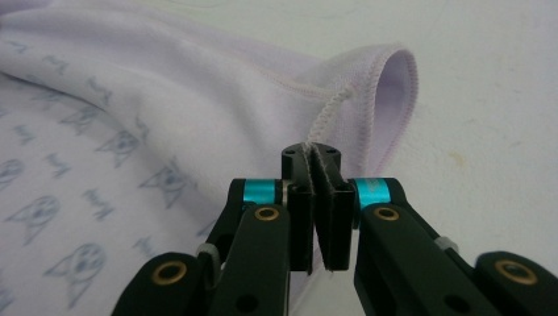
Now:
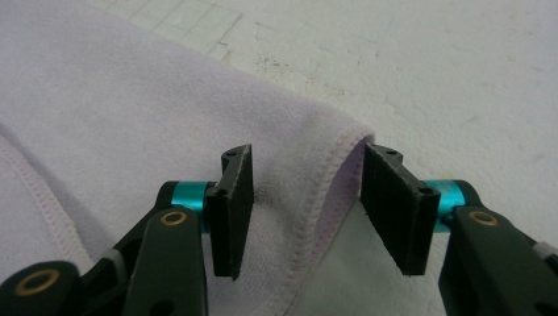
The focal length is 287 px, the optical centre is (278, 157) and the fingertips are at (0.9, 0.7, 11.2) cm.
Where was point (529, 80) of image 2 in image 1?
[511, 98]
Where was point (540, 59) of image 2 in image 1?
[519, 86]
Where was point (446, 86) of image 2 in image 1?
[452, 101]
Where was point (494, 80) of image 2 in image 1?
[485, 98]
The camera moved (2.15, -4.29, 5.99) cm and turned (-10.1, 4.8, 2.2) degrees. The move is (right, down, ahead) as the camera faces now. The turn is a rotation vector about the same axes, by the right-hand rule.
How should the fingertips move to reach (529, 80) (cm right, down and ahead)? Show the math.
Same point in image 1: (511, 98)
Lens distortion: small
With the camera's turn undone = (511, 98) rotated by (10.1, -4.8, -2.2) degrees = (481, 40)
Parallax in x = 481 − 529 = -48 px
Pixels from centre = 481 − 278 = 203 px
Depth = (focal length × move right − pixels from centre × move ahead) / parallax = (287 × 2.15 − 203 × 5.99) / (-48) = (617.05 − 1215.97) / (-48) = -598.92 / (-48) = 12.5 cm
Right of the camera = (x − centre x) × depth / focal length = (529 − 278) × 12.5 / 287 = 10.9 cm
Down from the camera = (y − centre y) × depth / focal length = (80 − 157) × 12.5 / 287 = -3.4 cm
From the fingertips = (right, down, depth) − fingertips = (10.9, -3.4, 12.5) − (0.9, 0.7, 11.2) = (10.0, -4.1, 1.3) cm
Between the fingers? no
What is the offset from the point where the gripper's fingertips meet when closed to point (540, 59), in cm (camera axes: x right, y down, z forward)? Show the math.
Same point in image 1: (519, 86)
Lens distortion: small
With the camera's turn undone = (519, 86) rotated by (10.1, -4.8, -2.2) degrees = (490, 27)
Parallax in x = 490 − 540 = -50 px
Pixels from centre = 490 − 278 = 212 px
Depth = (focal length × move right − pixels from centre × move ahead) / parallax = (287 × 2.15 − 212 × 5.99) / (-50) = (617.05 − 1269.88) / (-50) = -652.83 / (-50) = 13.1 cm
Right of the camera = (x − centre x) × depth / focal length = (540 − 278) × 13.1 / 287 = 12.0 cm
Down from the camera = (y − centre y) × depth / focal length = (59 − 157) × 13.1 / 287 = -4.5 cm
From the fingertips = (right, down, depth) − fingertips = (12.0, -4.5, 13.1) − (0.9, 0.7, 11.2) = (11.1, -5.2, 1.9) cm
Between the fingers? no
